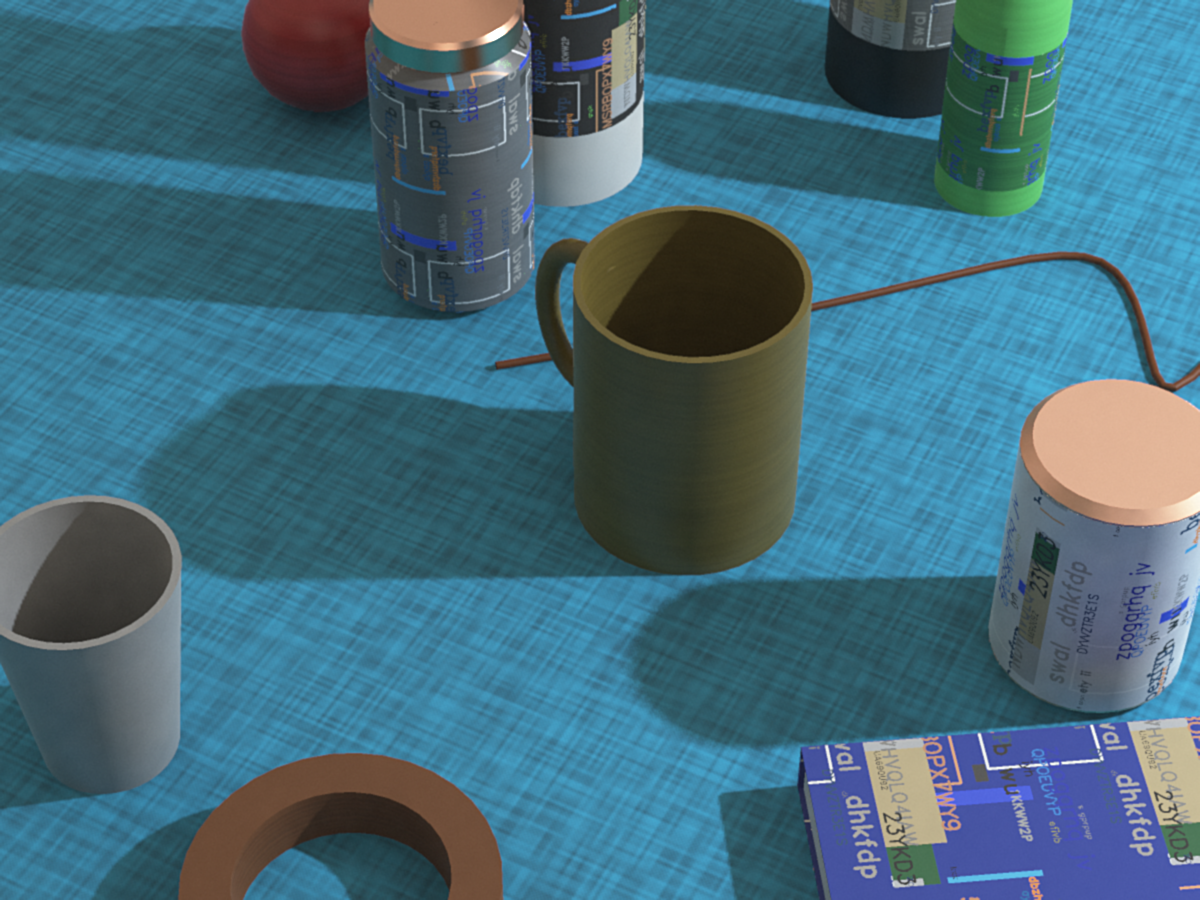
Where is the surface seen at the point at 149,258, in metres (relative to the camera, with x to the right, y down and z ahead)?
(-0.203, -0.086, 1.148)

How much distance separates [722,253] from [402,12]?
0.165m

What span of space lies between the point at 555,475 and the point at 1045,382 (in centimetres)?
21.7

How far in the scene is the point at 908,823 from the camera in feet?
2.942

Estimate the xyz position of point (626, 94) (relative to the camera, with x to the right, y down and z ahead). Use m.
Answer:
(0.012, -0.160, 1.148)

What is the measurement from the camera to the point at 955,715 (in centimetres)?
96.2

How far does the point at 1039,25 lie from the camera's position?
3.603 feet

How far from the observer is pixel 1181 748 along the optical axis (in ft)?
3.022

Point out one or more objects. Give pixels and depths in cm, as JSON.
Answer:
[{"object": "mug", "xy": [678, 422], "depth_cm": 95.3}]

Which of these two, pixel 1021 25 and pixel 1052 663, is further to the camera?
pixel 1021 25

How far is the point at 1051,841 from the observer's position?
35.10 inches

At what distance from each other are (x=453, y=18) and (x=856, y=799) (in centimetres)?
35.8

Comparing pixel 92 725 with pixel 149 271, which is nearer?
pixel 92 725

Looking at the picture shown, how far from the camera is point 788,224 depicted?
116.7 centimetres

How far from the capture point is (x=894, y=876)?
881mm

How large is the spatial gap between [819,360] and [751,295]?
0.321 ft

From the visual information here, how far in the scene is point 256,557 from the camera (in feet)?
3.340

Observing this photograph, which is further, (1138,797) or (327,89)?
(327,89)
